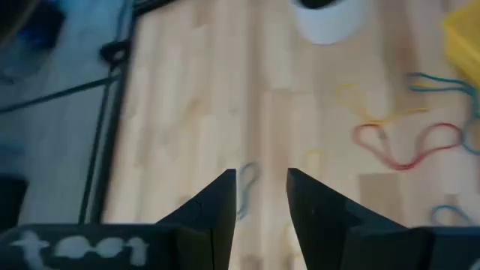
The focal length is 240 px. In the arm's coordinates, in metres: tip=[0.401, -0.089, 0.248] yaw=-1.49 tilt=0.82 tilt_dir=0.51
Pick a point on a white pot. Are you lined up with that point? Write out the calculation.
White pot: at (328, 22)
Going straight down, the gripper lands at: (326, 214)
Gap right in the image ~ 0.043 m
Gap up in the image ~ 0.254 m
Image right, in the arm's axes = (cos(yaw), sin(yaw)) = (cos(-1.49), sin(-1.49)) = (0.081, -0.997)
Image up, in the arm's axes = (-sin(yaw), cos(yaw)) = (0.997, 0.081)
Move = gap right * image right + gap up * image up = 0.043 * (0.081, -0.997) + 0.254 * (0.997, 0.081) = (0.257, -0.022) m
Goal = tip + move = (0.401, -0.089) + (0.257, -0.022) = (0.658, -0.111) m
Length of the move = sqrt(0.257**2 + (-0.022)**2) = 0.258 m
Lined up (within 0.02 m)? 0.258 >= 0.02, so no
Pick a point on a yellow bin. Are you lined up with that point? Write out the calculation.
Yellow bin: at (462, 19)
Going straight down, the gripper lands at: (326, 214)
Gap right in the image ~ 0.179 m
Gap up in the image ~ 0.199 m
Image right, in the arm's axes = (cos(yaw), sin(yaw)) = (cos(-1.49), sin(-1.49)) = (0.081, -0.997)
Image up, in the arm's axes = (-sin(yaw), cos(yaw)) = (0.997, 0.081)
Move = gap right * image right + gap up * image up = 0.179 * (0.081, -0.997) + 0.199 * (0.997, 0.081) = (0.213, -0.162) m
Goal = tip + move = (0.401, -0.089) + (0.213, -0.162) = (0.614, -0.251) m
Length of the move = sqrt(0.213**2 + (-0.162)**2) = 0.268 m
Lined up (within 0.02 m)? 0.268 >= 0.02, so no
